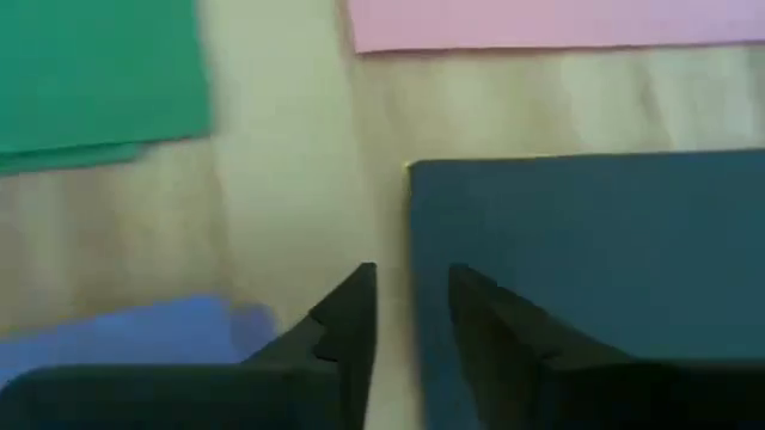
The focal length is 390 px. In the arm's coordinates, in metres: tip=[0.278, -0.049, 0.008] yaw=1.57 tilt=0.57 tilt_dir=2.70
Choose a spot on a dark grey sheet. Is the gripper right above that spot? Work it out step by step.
Dark grey sheet: pixel (585, 239)
Spot straight below the gripper: (400, 282)
Offset right in the image ≈ 0.071 m
Offset up in the image ≈ 0.015 m
Image right, in the arm's axes = (cos(yaw), sin(yaw)) = (cos(1.57), sin(1.57)) = (0.001, 1.000)
Image up, in the arm's axes = (-sin(yaw), cos(yaw)) = (-1.000, 0.001)
Move = offset right × image right + offset up × image up = 0.071 × (0.001, 1.000) + 0.015 × (-1.000, 0.001) = (-0.015, 0.071) m
Target = tip + move = (0.278, -0.049) + (-0.015, 0.071) = (0.263, 0.022) m
Length of the move = √((-0.015)² + 0.071²) = 0.073 m
Lined up (within 0.02 m)? 0.073 ≥ 0.02, so no
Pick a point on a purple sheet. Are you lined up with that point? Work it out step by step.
Purple sheet: pixel (145, 335)
Spot straight below the gripper: (400, 282)
Offset right in the image ≈ -0.071 m
Offset up in the image ≈ -0.014 m
Image right, in the arm's axes = (cos(yaw), sin(yaw)) = (cos(1.57), sin(1.57)) = (0.001, 1.000)
Image up, in the arm's axes = (-sin(yaw), cos(yaw)) = (-1.000, 0.001)
Move = offset right × image right + offset up × image up = -0.071 × (0.001, 1.000) + (-0.014) × (-1.000, 0.001) = (0.014, -0.071) m
Target = tip + move = (0.278, -0.049) + (0.014, -0.071) = (0.292, -0.120) m
Length of the move = √(0.014² + (-0.071)²) = 0.072 m
Lined up (within 0.02 m)? 0.072 ≥ 0.02, so no
